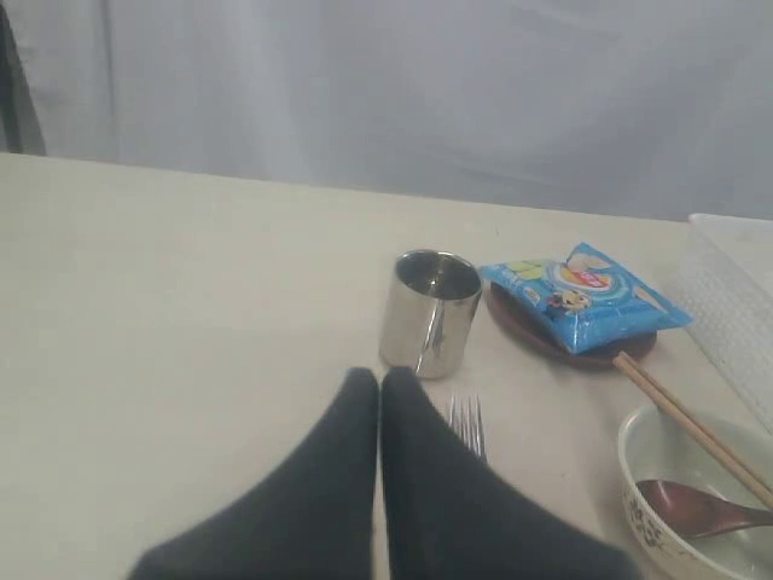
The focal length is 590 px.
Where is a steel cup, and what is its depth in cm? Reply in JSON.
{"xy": [431, 312], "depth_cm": 42.2}
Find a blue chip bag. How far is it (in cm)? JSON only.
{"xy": [585, 297], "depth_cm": 50.2}
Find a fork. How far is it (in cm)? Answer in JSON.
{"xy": [468, 429], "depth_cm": 42.7}
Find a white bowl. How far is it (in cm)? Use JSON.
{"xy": [658, 453], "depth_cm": 40.4}
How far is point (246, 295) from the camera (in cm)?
52.5
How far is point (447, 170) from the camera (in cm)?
113.5
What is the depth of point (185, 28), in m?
0.943
